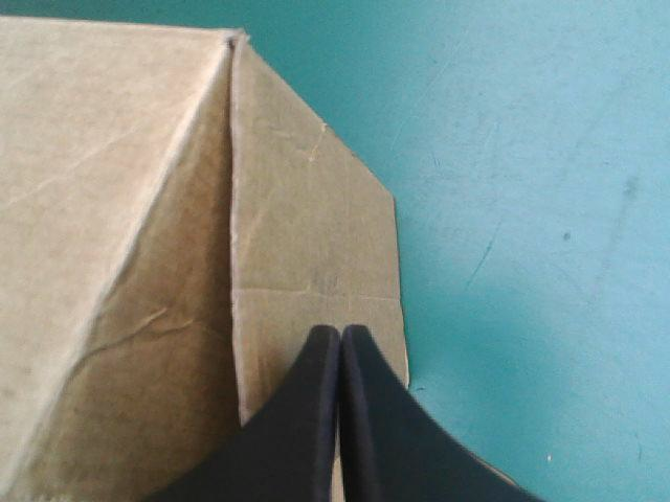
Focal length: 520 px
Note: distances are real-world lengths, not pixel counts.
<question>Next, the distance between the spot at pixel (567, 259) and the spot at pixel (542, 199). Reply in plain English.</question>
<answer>3.3 centimetres or so.</answer>
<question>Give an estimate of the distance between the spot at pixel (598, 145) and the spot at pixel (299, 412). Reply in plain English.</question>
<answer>Close to 23.6 centimetres.</answer>
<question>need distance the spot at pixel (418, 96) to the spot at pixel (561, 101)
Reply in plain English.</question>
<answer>They're about 7.4 centimetres apart.</answer>
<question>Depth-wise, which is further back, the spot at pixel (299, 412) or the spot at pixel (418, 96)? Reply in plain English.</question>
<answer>The spot at pixel (418, 96) is further.</answer>
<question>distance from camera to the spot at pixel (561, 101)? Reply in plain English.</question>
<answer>Around 26.8 centimetres.</answer>
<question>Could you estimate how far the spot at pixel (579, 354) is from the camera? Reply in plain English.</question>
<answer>The spot at pixel (579, 354) sits about 25.3 centimetres away.</answer>
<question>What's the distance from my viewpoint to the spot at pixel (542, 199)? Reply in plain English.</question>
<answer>26.6 centimetres or so.</answer>
